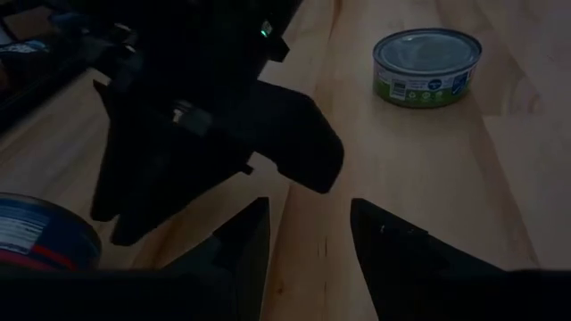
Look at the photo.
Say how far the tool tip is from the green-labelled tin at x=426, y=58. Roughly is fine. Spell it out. Eight inches
